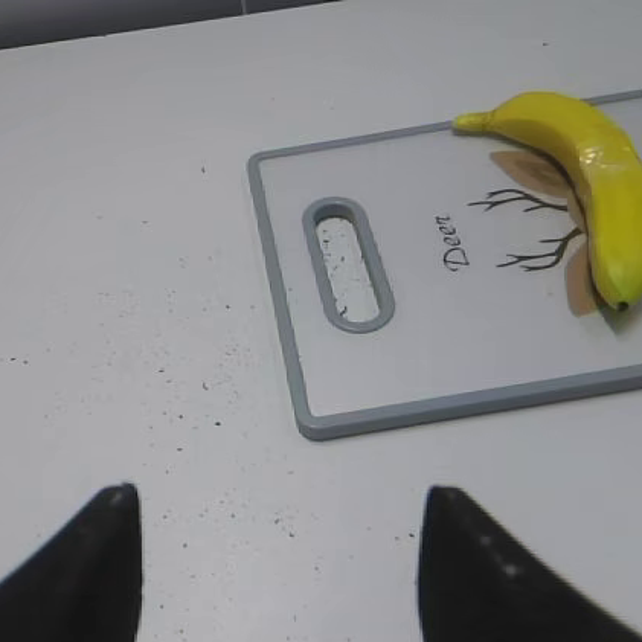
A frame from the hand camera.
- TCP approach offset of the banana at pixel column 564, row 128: 37.2 cm.
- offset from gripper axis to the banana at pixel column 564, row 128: Right: 17.7 cm, then up: 3.1 cm.
